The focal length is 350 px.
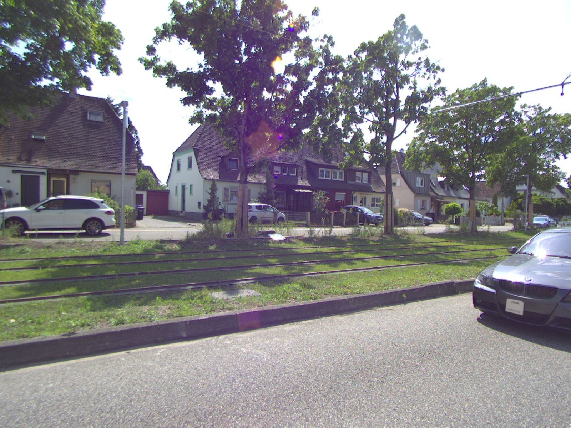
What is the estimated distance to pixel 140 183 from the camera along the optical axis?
43.4 meters

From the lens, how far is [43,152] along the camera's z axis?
23123mm

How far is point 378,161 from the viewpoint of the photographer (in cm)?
2090

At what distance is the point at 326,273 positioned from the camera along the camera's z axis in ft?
27.6

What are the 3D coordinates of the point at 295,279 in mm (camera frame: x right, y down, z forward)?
(221, 1371, 7702)

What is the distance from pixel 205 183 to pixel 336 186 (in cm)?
1449

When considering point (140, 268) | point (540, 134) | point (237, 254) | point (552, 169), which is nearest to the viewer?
point (140, 268)

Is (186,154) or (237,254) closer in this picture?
(237,254)

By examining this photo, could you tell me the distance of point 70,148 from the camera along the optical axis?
2429 cm

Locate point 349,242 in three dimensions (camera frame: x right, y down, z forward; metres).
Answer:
(2.88, 1.25, 16.03)

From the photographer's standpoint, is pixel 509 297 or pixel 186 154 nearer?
pixel 509 297

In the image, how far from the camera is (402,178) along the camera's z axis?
1852 inches

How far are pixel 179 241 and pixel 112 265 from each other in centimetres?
448

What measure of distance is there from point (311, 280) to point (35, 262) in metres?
6.83

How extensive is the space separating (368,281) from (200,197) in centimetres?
2339

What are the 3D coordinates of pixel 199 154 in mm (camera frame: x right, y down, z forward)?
(-7410, -4928, 30065)

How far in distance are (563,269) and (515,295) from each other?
711mm

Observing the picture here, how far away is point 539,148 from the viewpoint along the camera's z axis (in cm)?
3296

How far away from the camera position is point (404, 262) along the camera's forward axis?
34.2 ft

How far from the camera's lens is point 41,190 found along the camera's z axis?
846 inches

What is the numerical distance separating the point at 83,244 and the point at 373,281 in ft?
30.5

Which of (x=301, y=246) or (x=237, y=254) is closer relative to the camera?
(x=237, y=254)

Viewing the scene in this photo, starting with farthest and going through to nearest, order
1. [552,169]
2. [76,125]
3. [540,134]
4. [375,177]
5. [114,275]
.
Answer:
[375,177] > [552,169] > [540,134] > [76,125] > [114,275]
